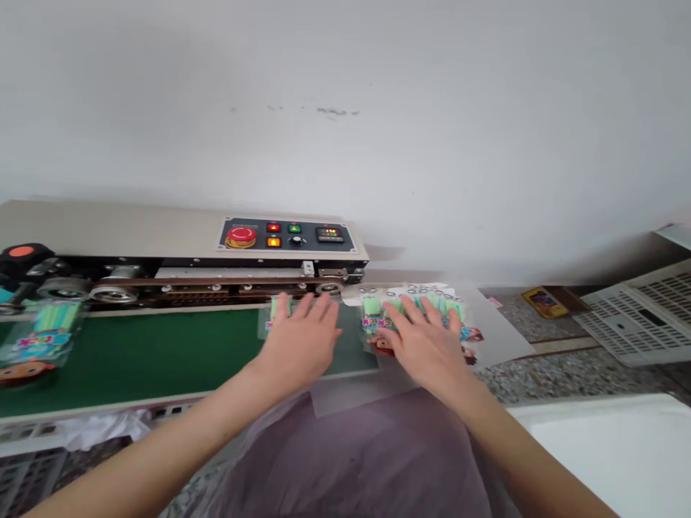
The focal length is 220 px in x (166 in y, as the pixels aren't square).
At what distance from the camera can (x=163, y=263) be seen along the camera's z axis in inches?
12.61

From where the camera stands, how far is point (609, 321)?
1.27 metres

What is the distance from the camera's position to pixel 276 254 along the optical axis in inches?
13.73

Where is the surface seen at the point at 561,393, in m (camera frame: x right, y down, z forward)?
(0.878, 0.730, 0.969)

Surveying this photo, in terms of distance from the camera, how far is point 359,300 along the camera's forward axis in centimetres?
40.7

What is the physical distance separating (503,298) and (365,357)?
1.32 metres

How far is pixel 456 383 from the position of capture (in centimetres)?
24.3

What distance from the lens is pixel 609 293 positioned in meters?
1.25

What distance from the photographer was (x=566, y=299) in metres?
1.39

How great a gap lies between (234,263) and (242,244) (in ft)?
0.13

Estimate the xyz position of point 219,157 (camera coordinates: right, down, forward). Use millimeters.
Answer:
(-268, -286, 460)

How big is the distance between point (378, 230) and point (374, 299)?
1.843ft

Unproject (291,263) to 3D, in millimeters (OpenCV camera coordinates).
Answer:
(-91, 11, 368)

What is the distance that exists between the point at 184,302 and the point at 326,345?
0.855ft

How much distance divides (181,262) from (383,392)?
0.38 metres

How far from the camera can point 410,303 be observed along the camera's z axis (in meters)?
0.37

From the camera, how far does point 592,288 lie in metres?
1.38
